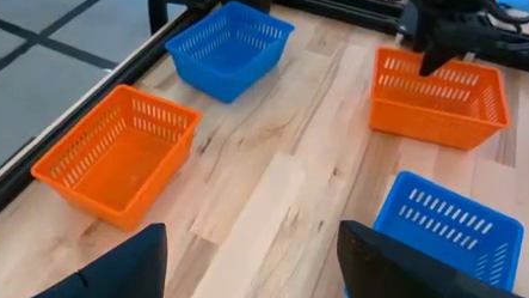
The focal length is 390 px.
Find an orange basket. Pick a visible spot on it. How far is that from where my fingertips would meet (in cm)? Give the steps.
Where the fingertips would meet: at (252, 240), depth ≈ 11.0 cm
Orange basket: at (110, 166), depth ≈ 44.7 cm
Forward = object depth − fingertip depth = 44.7 − 11.0 = 33.7 cm
Right of the fingertips ≈ -13.2 cm
Down from the fingertips ≈ -2.6 cm
Straight-line distance = √(forward² + right² + down²) = √(33.7² + (-13.2)² + (-2.6)²) = 36.3 cm
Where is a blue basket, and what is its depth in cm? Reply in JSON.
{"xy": [227, 50], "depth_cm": 60.0}
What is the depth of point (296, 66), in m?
0.580
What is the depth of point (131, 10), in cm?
233.2
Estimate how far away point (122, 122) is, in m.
0.477
